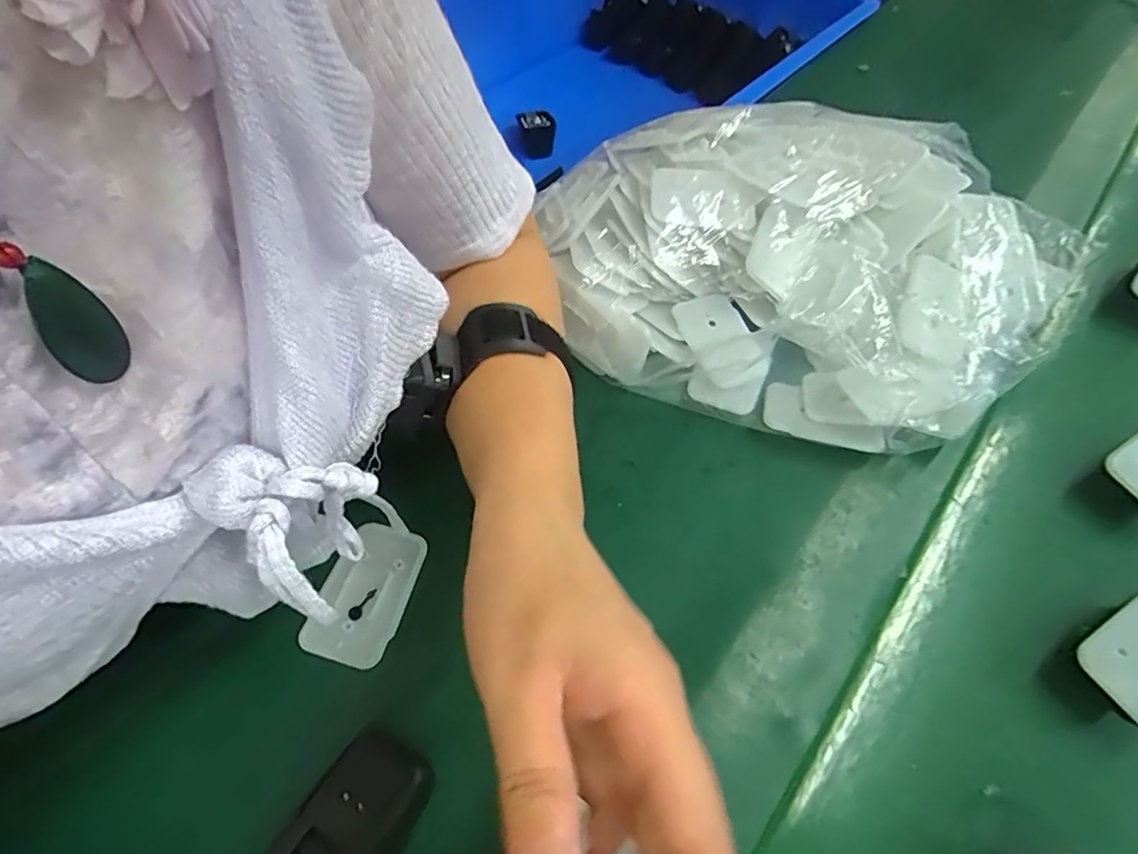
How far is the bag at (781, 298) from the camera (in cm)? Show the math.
Edges: (536, 204), (1079, 285)
Real size ≈ 34.7 cm
Size in pixels = √((1079 - 536)² + (285 - 204)²) = 549 px
Focal length ≈ 560 px
Distance = focal length × real size / size in pixels = 560 × 34.7 / 549 = 35.4 cm
